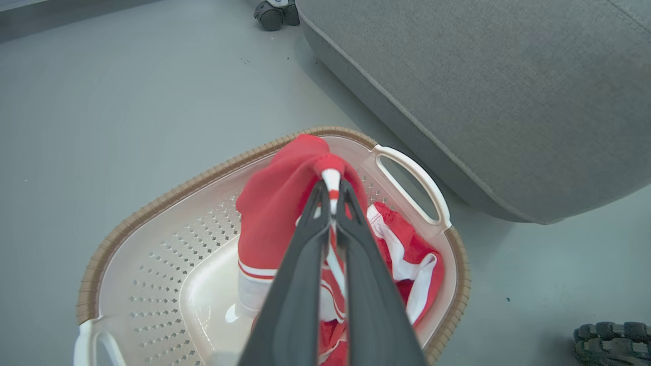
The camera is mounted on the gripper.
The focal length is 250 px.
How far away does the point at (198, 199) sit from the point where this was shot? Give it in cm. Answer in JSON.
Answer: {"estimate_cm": 23.5}
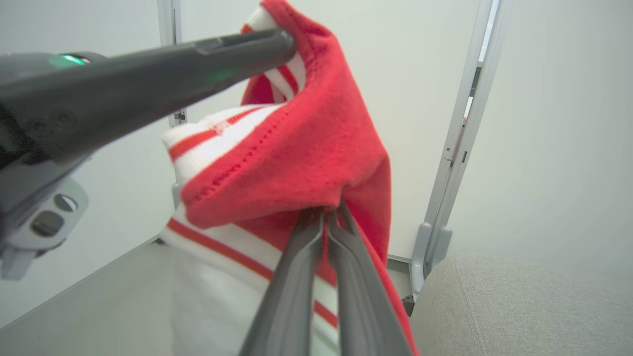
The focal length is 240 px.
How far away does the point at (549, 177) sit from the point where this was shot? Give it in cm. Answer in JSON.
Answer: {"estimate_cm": 68.7}
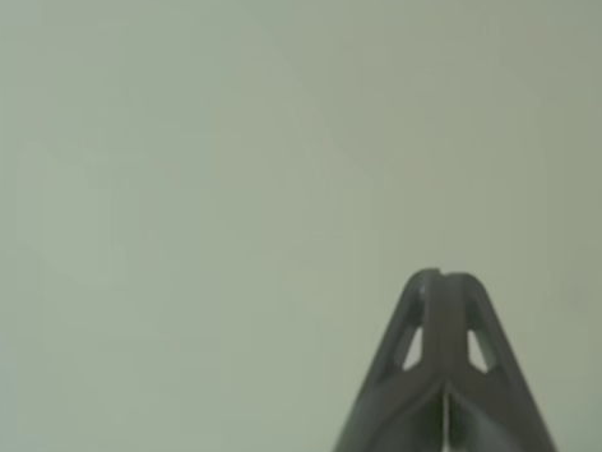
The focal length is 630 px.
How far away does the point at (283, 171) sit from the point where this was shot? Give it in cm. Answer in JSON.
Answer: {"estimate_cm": 87.4}
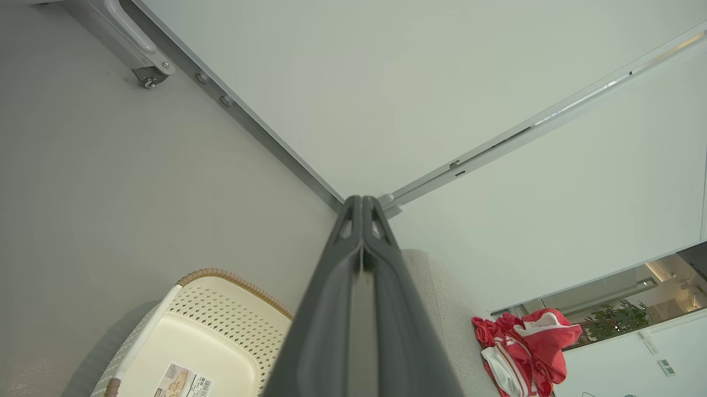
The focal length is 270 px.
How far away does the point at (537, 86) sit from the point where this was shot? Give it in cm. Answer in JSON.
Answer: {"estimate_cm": 74.4}
